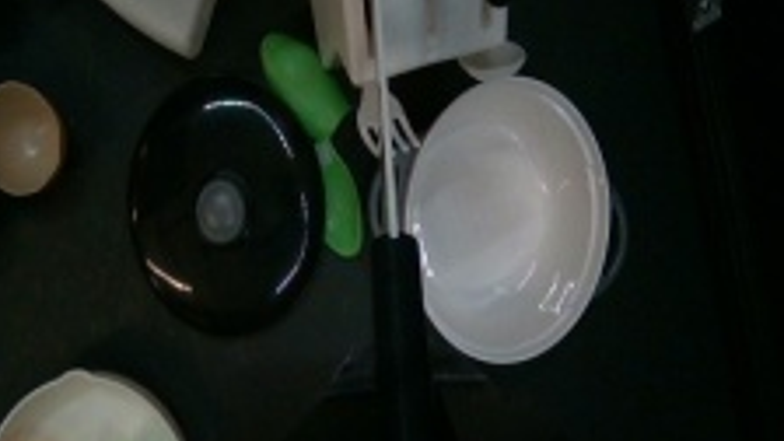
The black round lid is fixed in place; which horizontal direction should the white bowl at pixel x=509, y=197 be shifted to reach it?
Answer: Left
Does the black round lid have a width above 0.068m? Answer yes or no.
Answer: Yes
